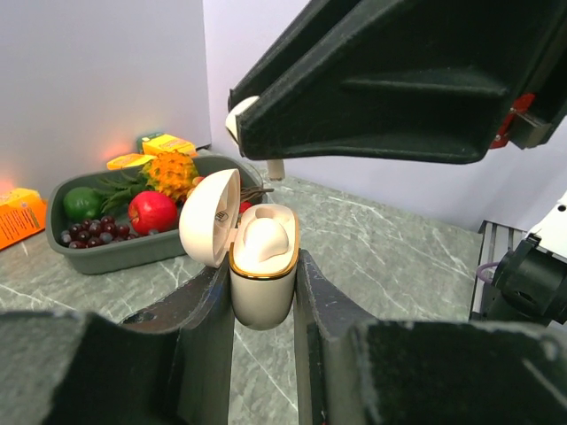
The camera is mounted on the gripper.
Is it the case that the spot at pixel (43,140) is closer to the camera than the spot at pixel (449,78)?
No
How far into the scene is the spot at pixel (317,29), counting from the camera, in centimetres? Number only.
10.9
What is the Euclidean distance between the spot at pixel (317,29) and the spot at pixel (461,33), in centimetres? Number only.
4.2
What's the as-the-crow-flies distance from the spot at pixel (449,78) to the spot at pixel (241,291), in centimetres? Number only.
9.0
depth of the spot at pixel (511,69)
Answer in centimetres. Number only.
9.7
